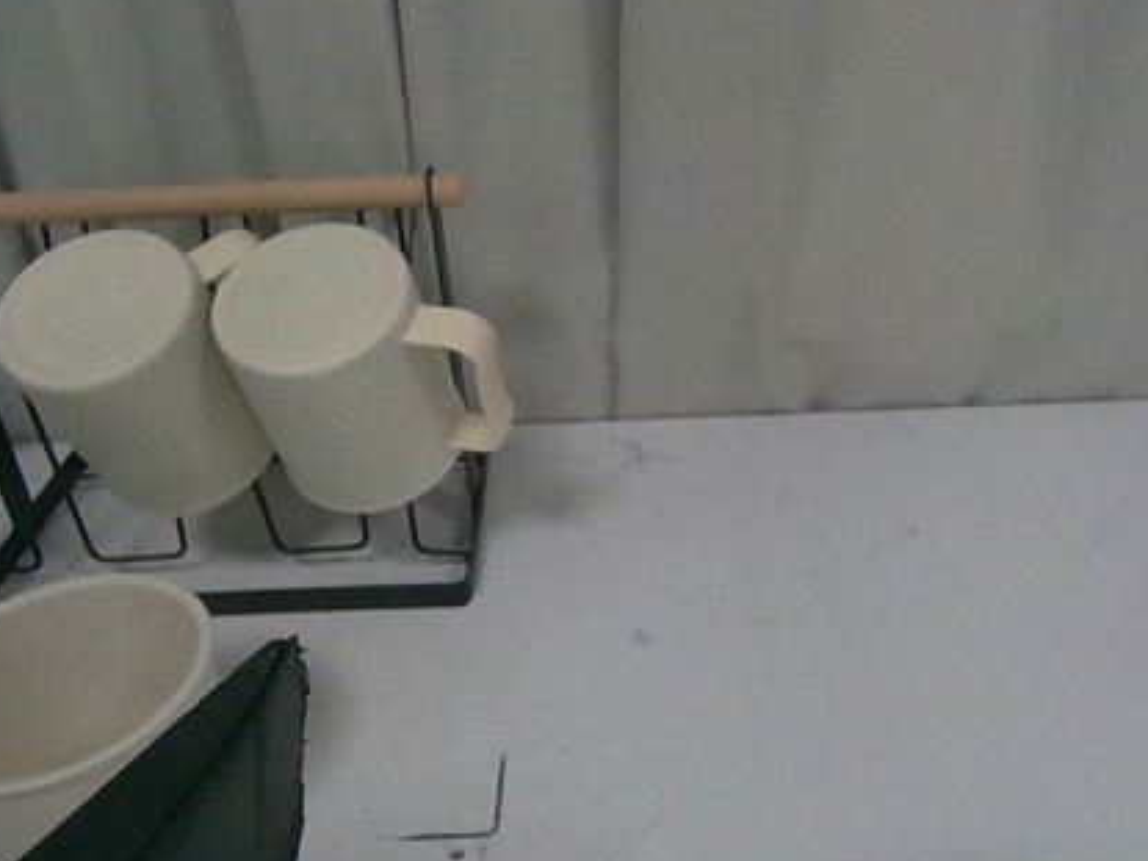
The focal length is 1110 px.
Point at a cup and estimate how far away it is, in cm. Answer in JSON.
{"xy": [333, 344], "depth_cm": 39.6}
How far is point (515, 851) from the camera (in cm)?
38.5
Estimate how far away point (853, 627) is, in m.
0.478
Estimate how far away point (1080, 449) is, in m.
0.587
